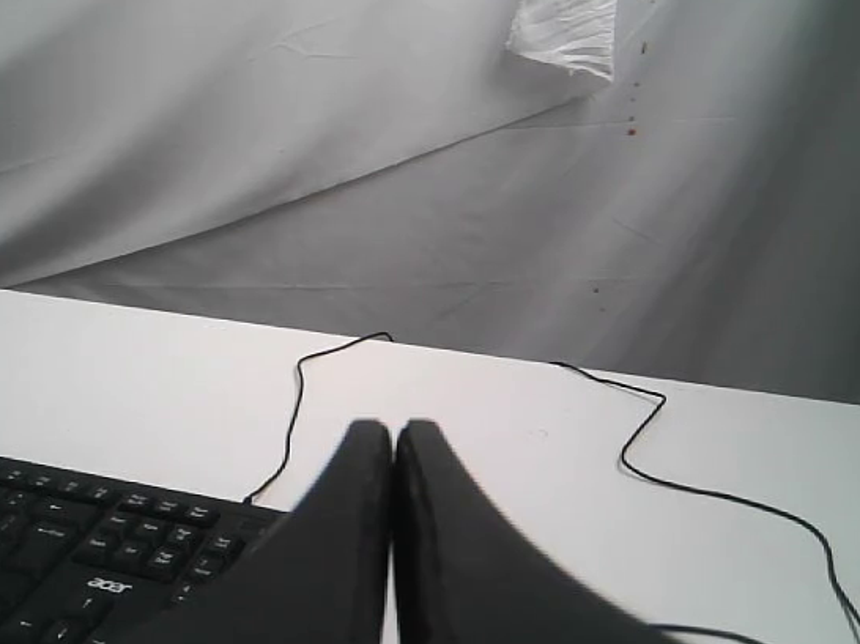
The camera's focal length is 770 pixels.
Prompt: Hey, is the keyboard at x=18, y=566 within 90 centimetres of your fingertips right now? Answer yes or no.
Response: Yes.

